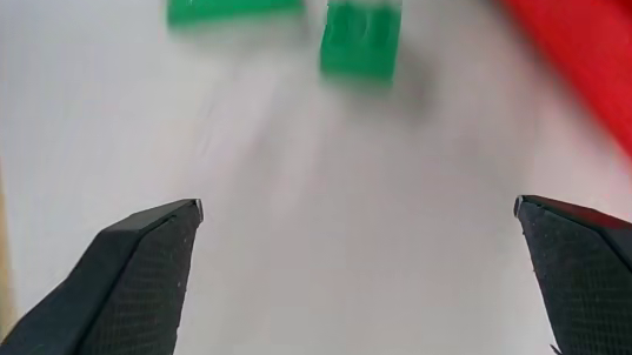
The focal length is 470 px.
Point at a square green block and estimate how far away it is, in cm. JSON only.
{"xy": [363, 28], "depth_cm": 19.2}
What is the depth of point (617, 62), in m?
0.176
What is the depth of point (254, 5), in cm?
20.7
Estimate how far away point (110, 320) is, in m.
0.062
